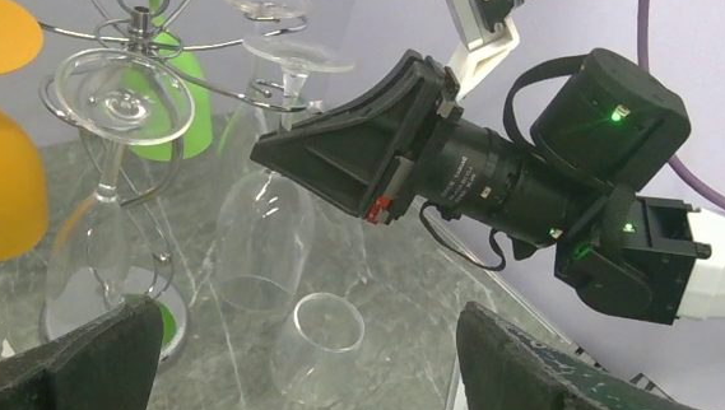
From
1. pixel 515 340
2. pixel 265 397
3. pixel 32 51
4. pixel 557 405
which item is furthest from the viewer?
pixel 265 397

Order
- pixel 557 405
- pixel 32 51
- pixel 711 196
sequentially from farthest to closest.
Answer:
pixel 711 196, pixel 32 51, pixel 557 405

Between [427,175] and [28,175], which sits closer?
[427,175]

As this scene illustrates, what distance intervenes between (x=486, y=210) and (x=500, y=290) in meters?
0.487

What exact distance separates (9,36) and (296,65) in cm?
16.0

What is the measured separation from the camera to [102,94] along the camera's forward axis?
28.0 centimetres

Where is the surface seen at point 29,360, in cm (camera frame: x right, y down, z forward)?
(-5.9, 2.8, 9.2)

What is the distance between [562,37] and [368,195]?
50.6 cm

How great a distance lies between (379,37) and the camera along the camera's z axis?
94.0 cm

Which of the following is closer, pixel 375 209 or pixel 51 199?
pixel 375 209

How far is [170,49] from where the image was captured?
0.375 m

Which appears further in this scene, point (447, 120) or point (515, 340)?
point (447, 120)

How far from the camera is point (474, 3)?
31.0 cm

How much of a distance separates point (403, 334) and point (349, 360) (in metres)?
0.263

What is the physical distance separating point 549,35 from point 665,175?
23.0 centimetres

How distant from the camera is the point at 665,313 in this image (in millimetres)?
354

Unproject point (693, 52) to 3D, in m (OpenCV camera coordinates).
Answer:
(0.367, -0.168, 0.642)

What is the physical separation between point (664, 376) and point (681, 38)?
0.440 meters

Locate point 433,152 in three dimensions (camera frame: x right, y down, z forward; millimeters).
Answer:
(42, -31, 331)

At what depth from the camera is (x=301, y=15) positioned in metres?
0.424

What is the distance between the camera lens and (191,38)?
77.5 cm

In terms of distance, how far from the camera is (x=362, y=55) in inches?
38.30

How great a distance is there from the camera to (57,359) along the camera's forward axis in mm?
92
